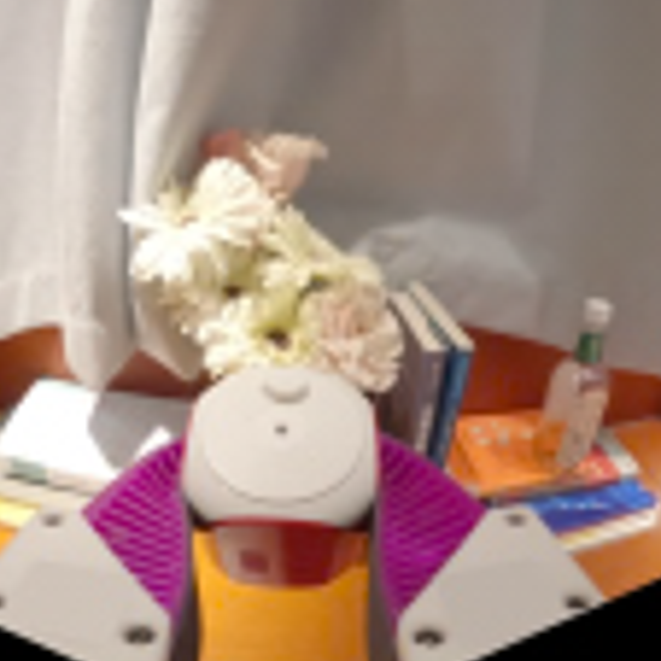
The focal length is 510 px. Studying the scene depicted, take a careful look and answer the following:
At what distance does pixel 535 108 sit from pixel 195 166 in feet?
1.29

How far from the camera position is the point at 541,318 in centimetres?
59.7

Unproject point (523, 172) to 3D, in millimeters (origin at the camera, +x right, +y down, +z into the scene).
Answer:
(232, -176, 555)

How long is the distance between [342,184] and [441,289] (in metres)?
0.16

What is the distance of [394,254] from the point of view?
557 millimetres

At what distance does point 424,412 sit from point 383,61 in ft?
1.15

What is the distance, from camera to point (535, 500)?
0.54 meters

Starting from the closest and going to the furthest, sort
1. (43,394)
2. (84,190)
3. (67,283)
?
(84,190), (67,283), (43,394)

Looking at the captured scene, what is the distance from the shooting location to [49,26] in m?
0.42

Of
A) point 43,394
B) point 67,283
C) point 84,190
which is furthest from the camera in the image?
point 43,394

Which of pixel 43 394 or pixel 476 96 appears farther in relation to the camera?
pixel 43 394

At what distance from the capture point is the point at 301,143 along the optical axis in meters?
0.41

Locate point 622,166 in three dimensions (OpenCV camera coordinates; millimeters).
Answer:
(339, -166, 491)

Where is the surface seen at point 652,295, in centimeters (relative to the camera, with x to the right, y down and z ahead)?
(36.9, -2.1, 50.0)

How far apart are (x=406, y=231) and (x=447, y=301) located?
9.4 cm

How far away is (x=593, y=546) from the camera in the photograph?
48.2 centimetres

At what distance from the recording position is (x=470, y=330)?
620mm

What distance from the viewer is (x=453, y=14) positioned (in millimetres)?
453

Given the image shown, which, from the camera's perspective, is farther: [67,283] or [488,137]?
[488,137]

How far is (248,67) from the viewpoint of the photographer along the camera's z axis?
44.2 cm

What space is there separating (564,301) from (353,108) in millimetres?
339

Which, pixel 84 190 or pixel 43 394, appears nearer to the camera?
pixel 84 190

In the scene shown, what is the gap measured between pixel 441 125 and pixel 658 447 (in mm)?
575
